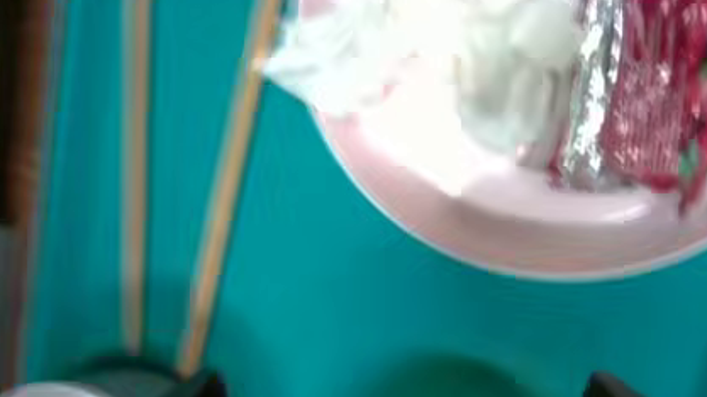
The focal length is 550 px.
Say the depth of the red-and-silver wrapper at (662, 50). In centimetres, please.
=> 15.4 cm
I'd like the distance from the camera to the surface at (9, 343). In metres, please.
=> 0.309 m
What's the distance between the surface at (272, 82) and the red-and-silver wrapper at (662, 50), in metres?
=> 0.150 m
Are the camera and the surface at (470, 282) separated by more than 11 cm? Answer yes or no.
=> yes
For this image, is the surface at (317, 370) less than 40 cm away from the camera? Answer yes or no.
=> yes
